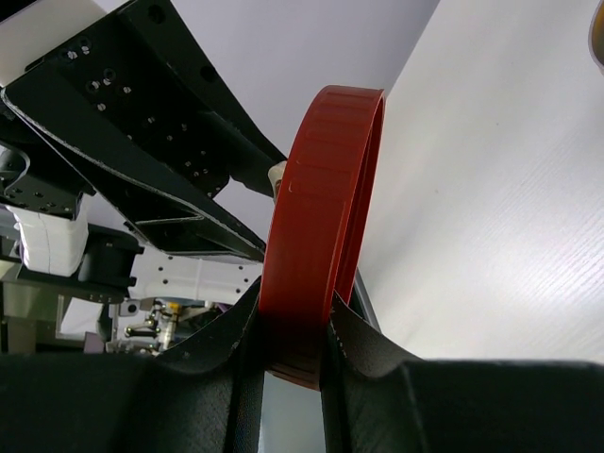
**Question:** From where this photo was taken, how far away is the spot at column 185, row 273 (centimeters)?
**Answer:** About 51.8 centimeters from the camera.

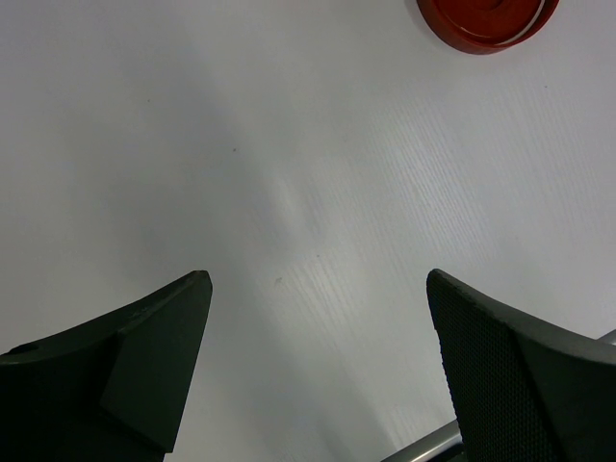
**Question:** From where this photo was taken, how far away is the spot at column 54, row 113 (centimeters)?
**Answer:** About 26.4 centimeters from the camera.

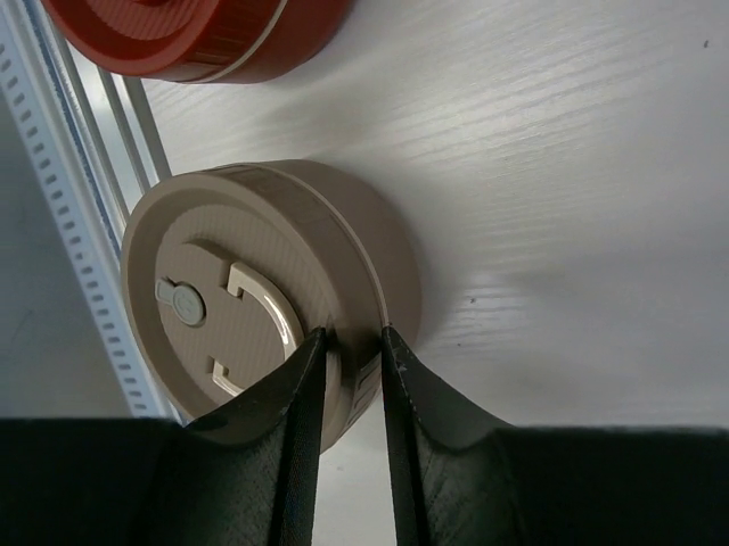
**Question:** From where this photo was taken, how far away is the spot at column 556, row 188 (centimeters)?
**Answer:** About 14.9 centimeters from the camera.

